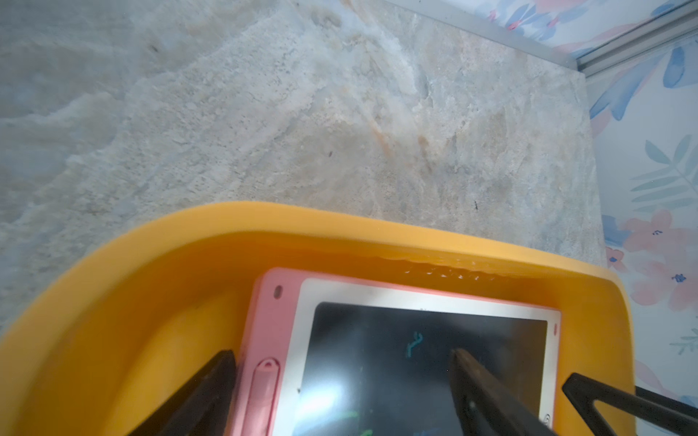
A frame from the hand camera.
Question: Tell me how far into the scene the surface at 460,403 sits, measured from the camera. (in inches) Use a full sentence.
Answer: The depth of the surface at 460,403 is 3.4 inches.

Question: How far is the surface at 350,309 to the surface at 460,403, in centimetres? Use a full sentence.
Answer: The 3D distance between the surface at 350,309 and the surface at 460,403 comes to 5.0 centimetres.

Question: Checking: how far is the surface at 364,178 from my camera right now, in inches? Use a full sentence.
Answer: In camera coordinates, the surface at 364,178 has a depth of 6.8 inches.

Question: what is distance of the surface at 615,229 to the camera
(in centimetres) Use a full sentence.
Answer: The distance from the camera to the surface at 615,229 is 42.2 centimetres.

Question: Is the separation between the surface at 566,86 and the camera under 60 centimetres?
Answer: yep

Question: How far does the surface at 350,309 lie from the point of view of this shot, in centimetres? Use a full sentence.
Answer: The range from the camera to the surface at 350,309 is 10.5 centimetres.

